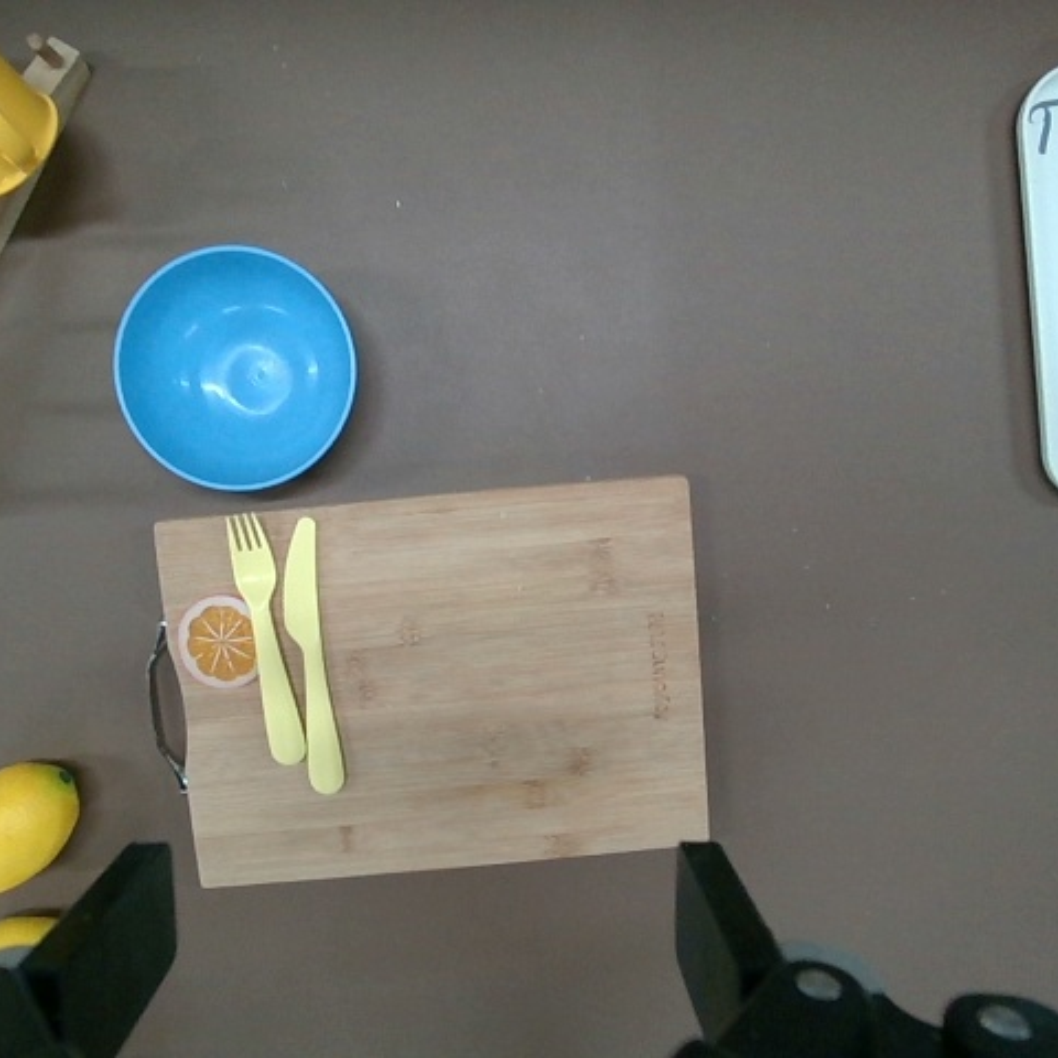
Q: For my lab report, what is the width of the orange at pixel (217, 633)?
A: 4.6 centimetres
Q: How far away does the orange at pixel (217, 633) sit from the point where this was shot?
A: 52.5 centimetres
